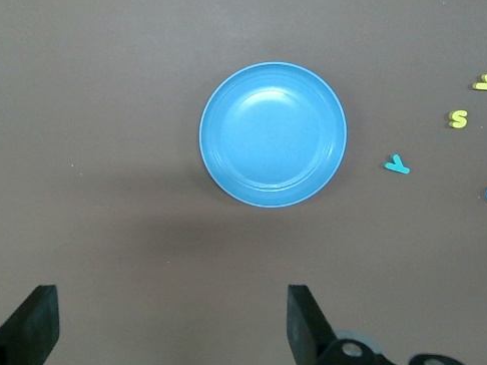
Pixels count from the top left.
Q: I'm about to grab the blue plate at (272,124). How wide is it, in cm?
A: About 19.6 centimeters.
